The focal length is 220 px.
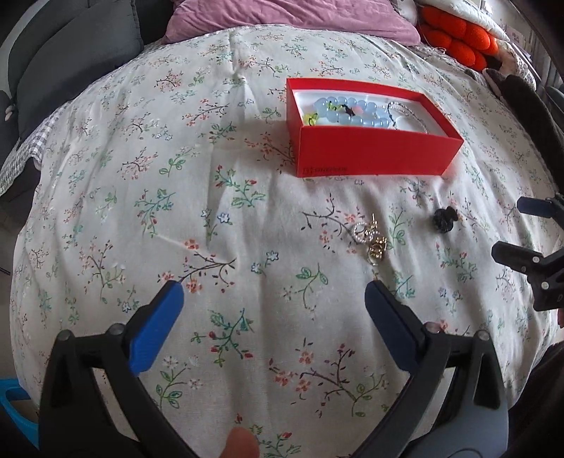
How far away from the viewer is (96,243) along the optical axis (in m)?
0.16

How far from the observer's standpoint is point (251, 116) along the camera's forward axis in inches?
9.06

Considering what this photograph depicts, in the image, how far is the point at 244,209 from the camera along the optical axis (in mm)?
170

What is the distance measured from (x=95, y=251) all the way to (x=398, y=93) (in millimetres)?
370

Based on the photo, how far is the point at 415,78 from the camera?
0.29 metres

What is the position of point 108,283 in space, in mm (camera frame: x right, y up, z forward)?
(-138, -52, 139)

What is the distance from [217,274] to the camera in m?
0.15

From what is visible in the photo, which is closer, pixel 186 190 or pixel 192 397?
pixel 192 397

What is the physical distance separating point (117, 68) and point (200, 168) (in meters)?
0.66

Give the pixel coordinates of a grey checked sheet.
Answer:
(21, 155)

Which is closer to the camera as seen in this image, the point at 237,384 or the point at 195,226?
the point at 237,384

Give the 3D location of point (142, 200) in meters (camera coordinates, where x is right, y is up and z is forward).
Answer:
(-0.123, 0.020, 0.178)

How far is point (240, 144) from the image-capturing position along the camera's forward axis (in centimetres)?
20.5

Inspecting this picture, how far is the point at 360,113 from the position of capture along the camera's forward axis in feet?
0.59

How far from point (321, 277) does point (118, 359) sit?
13.1 centimetres

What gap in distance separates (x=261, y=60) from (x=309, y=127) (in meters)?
0.24

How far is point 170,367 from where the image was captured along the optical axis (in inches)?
4.31
